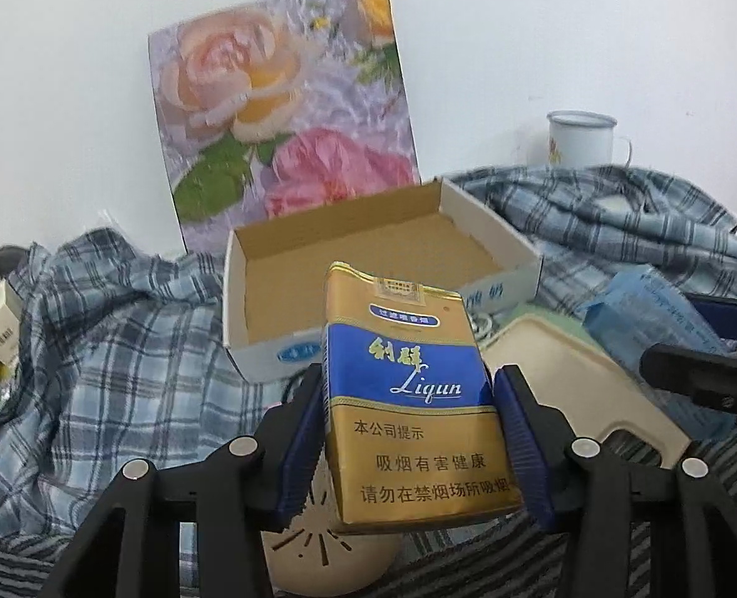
Can you tell if pixel (668, 372) is more than 0.25 meters away from the camera? Answer yes or no.
Answer:
No
distance pixel (598, 32) and pixel (539, 124)
Answer in m. Tell me briefly.
Answer:
Straight line: 0.229 meters.
Please tell me the depth of pixel (407, 585) as seen from the camera. Answer in m. Tell me briefly.
Answer:
Roughly 0.133 meters from the viewpoint.
Quick one: depth of pixel (724, 182) (m)? Tell me briefly.
Answer:
Depth: 0.756 meters.
